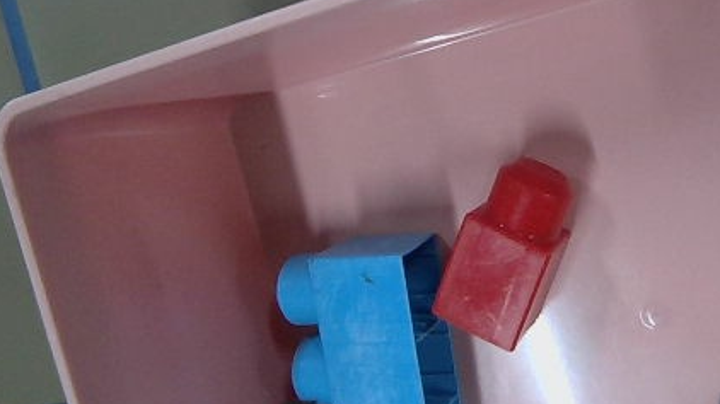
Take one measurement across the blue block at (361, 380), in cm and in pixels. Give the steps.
Actual span ≈ 6.2 cm
Endpoints: (296, 390), (455, 367)
Apparent span = √((455 - 296)² + (390 - 367)²) = 161 px
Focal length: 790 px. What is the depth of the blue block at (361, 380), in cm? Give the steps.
Depth = focal length × actual span / apparent span = 790 × 6.2 / 161 = 30.4 cm
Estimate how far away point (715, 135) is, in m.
0.267
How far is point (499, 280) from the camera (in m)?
0.265
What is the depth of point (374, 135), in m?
0.308
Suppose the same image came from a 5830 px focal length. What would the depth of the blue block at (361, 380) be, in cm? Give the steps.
Depth = focal length × actual span / apparent span = 5830 × 6.2 / 161 = 224.5 cm
